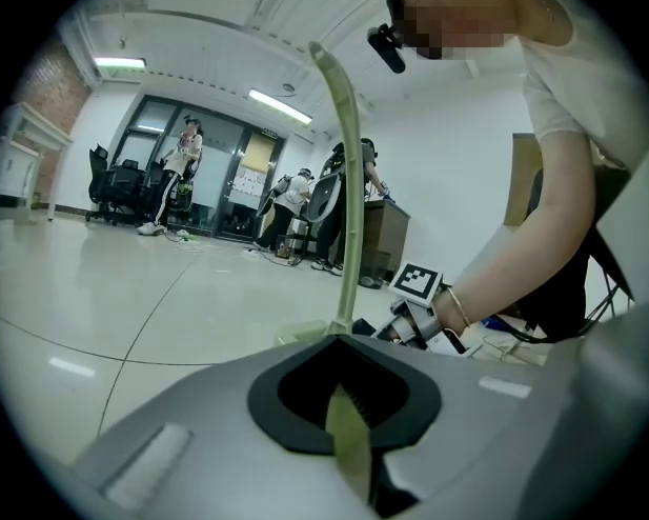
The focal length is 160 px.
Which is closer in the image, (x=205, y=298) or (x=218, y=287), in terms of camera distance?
(x=205, y=298)

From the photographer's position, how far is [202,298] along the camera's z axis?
1.190 ft

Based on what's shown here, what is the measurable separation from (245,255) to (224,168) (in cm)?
247.4

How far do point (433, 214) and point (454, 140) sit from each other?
87.3 centimetres

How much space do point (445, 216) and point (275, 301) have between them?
5.161ft

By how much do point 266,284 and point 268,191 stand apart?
3.12 m

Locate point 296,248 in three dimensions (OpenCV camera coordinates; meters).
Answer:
(-0.545, -0.212, 3.017)

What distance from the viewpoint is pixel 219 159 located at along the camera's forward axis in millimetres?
2502

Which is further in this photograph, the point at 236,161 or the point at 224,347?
the point at 236,161

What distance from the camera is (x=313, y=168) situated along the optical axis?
3149 mm

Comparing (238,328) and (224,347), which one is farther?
(238,328)

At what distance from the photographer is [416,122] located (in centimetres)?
145.8

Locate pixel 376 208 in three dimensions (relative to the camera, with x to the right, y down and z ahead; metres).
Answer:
(0.461, -0.461, 1.347)

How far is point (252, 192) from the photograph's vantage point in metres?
2.99

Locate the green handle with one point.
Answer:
(353, 193)

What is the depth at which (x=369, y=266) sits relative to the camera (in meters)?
1.04

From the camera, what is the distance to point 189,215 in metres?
2.44

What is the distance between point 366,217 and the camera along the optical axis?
1424 mm
